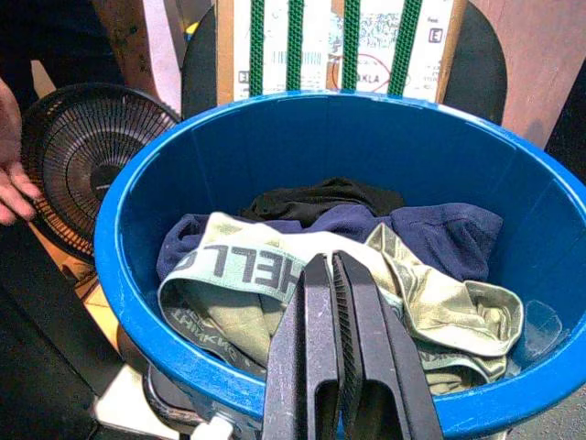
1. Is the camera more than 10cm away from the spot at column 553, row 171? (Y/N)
Y
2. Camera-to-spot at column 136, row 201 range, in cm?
25.3cm
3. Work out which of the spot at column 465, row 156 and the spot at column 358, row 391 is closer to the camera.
the spot at column 358, row 391
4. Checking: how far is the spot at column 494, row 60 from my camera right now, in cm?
44.4cm
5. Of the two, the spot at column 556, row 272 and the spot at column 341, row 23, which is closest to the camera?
the spot at column 556, row 272
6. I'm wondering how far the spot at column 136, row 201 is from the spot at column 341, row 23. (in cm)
27.6cm
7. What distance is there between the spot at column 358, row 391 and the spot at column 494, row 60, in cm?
49.2cm
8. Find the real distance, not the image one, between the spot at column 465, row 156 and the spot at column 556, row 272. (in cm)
14.1cm
